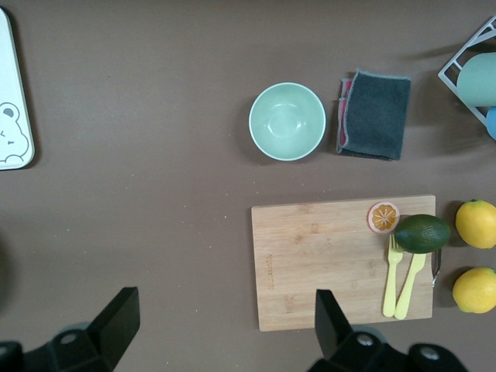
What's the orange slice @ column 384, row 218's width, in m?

0.059 metres wide.

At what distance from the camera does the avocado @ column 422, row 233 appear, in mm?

I'd estimate 478 millimetres.

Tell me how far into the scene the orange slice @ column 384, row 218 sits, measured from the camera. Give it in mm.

I'd estimate 531 millimetres.

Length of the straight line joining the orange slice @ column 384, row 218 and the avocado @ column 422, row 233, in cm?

The distance is about 6.9 centimetres.

